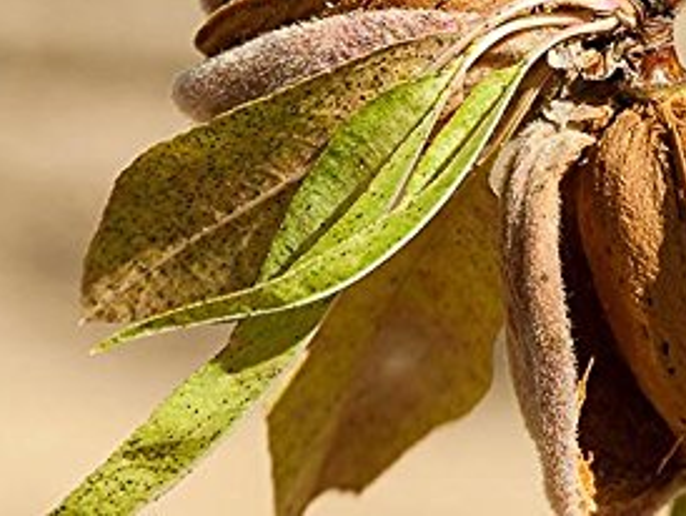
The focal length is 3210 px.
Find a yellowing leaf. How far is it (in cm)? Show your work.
Location: (366, 236)
Edge pixels: (101, 346), (522, 76)
Apparent span = sqrt((522 - 101)**2 + (346 - 76)**2) = 500 px
True span ~ 4.6 cm
Distance from the camera = focal length * true span / apparent span = 3210 * 4.6 / 500 = 29.5 cm
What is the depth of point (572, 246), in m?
0.32
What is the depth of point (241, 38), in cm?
32.8
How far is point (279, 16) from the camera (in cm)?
32.4
